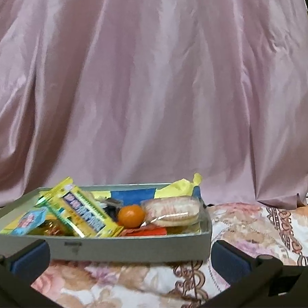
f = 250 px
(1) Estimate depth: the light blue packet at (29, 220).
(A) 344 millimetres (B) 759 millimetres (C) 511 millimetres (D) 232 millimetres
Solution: A
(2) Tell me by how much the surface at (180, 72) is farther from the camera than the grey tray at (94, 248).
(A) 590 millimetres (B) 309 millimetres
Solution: B
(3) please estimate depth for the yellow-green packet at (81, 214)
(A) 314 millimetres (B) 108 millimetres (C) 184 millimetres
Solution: A
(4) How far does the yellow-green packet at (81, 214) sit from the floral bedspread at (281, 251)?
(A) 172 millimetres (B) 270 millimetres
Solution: B
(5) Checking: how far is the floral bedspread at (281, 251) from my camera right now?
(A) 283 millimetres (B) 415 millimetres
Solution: A
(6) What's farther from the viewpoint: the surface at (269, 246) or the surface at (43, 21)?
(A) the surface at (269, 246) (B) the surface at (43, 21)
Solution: B
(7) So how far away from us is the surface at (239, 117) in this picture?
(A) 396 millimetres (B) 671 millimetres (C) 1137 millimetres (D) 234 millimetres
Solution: B
